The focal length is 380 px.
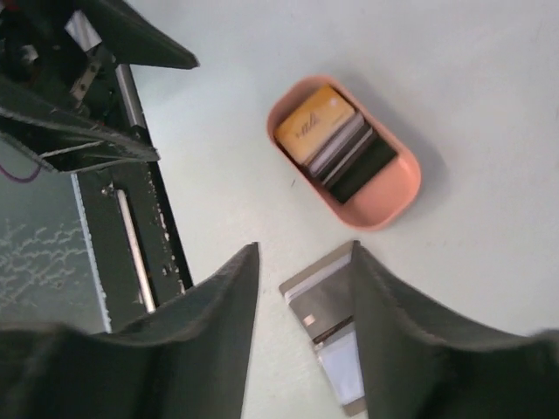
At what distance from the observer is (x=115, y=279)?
1.723ft

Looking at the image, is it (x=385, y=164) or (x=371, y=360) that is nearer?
(x=371, y=360)

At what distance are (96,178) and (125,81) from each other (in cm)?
15.1

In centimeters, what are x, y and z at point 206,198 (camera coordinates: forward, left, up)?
(50.2, 9.4, 1.4)

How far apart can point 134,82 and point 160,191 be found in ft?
0.589

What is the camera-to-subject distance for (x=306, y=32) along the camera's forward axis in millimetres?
490

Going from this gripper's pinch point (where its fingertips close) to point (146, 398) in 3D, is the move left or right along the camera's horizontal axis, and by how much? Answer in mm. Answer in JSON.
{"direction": "left", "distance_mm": 27}

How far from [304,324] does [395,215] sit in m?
0.155

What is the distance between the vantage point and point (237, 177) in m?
0.491

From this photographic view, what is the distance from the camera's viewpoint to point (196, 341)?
64 mm

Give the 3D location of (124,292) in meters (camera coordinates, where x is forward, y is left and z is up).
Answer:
(0.517, 0.206, -0.111)

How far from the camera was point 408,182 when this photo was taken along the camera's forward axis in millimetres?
407

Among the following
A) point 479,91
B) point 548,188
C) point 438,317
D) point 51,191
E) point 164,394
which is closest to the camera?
point 164,394

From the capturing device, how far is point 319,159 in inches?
16.75

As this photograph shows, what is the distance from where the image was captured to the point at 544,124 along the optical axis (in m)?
0.371

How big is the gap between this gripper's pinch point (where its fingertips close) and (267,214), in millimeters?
319

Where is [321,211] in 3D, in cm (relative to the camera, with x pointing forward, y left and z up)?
(44.3, -5.1, -0.3)

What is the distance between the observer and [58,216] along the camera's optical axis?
0.580m

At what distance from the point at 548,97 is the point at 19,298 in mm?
741

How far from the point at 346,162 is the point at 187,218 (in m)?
0.223

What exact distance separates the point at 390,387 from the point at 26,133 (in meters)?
0.282

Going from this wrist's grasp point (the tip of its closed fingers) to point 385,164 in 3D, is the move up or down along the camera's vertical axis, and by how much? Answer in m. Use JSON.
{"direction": "up", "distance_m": 0.067}

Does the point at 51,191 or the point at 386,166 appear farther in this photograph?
the point at 51,191

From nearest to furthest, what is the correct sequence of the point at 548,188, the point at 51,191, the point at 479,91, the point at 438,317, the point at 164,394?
the point at 164,394 < the point at 438,317 < the point at 548,188 < the point at 479,91 < the point at 51,191

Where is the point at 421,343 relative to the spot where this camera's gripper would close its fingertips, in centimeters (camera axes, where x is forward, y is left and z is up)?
(-9.1, -1.3, -0.4)

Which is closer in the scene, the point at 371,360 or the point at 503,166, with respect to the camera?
the point at 371,360

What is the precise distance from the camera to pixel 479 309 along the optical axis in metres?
0.366
